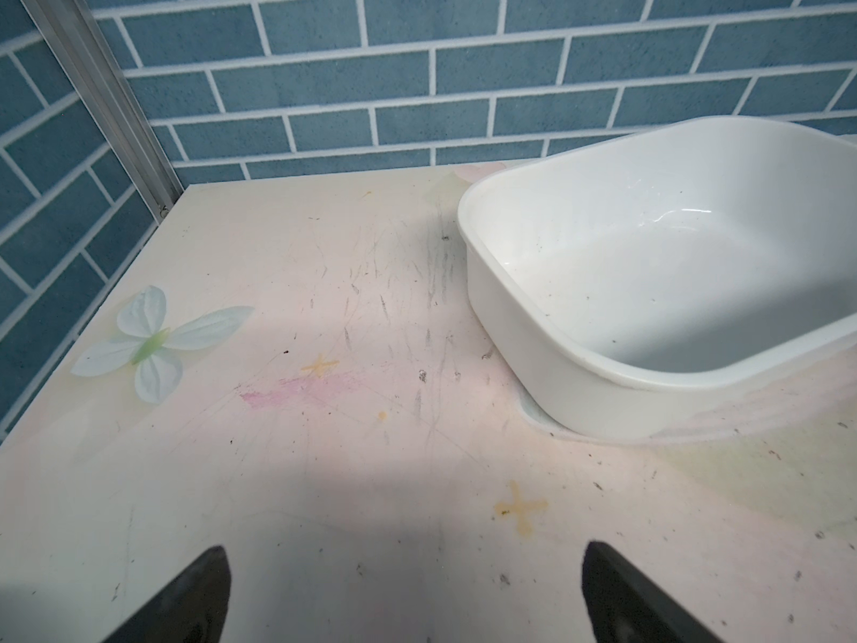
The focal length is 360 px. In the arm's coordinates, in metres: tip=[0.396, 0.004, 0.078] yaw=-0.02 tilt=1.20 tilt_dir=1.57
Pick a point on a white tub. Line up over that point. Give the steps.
White tub: at (683, 258)
Going straight down, the gripper lands at: (412, 607)
Error right in the picture ≈ 0.200 m
Error up in the picture ≈ 0.190 m
Picture right, in the arm's axes = (cos(yaw), sin(yaw)) = (cos(-0.02), sin(-0.02)) = (1.000, -0.020)
Picture up, in the arm's axes = (-sin(yaw), cos(yaw)) = (0.020, 1.000)
Move = error right · picture right + error up · picture up = 0.200 · (1.000, -0.020) + 0.190 · (0.020, 1.000) = (0.204, 0.186) m
Goal = tip + move = (0.396, 0.004) + (0.204, 0.186) = (0.600, 0.190) m
Distance to move = √(0.204² + 0.186²) = 0.276 m
Already lined up (within 0.02 m)? 0.276 ≥ 0.02, so no
